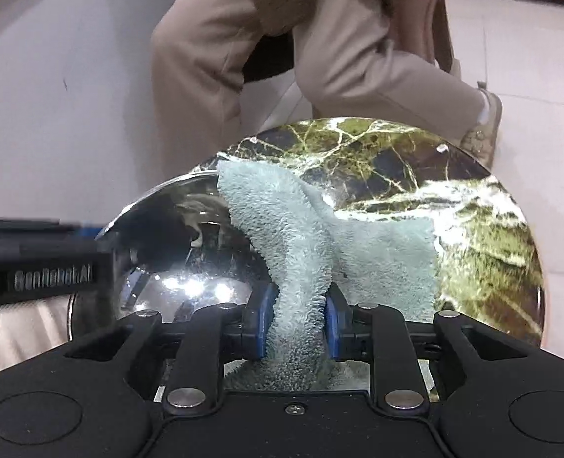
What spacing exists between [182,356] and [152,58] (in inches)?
26.37

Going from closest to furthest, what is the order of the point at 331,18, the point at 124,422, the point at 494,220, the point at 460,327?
the point at 124,422 < the point at 460,327 < the point at 494,220 < the point at 331,18

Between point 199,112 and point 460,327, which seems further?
point 199,112

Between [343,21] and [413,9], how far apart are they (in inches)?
7.88

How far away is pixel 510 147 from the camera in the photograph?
792 mm

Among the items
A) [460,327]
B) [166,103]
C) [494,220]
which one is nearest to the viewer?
[460,327]

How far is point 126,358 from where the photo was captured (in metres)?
0.069

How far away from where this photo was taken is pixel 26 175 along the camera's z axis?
55.5 cm

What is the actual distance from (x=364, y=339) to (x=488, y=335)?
32mm

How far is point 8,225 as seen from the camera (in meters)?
0.163

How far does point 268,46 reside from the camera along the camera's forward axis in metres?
0.721

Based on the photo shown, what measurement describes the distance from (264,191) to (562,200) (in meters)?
0.815

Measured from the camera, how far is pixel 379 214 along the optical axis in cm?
23.4

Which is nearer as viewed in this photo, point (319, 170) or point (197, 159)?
point (319, 170)

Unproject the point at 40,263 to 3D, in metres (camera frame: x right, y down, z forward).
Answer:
(-0.086, 0.013, 0.113)

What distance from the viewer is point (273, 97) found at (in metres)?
1.170

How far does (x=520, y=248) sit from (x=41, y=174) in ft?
2.341

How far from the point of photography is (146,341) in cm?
7.8

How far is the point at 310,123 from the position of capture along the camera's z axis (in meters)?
0.306

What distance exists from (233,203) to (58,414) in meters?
0.118

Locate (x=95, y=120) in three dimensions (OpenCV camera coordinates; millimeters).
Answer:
(-374, -211, 660)

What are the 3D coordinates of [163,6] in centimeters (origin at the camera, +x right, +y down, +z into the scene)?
(-27.5, -50.2, 71.4)

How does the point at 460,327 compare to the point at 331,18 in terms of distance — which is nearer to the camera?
the point at 460,327
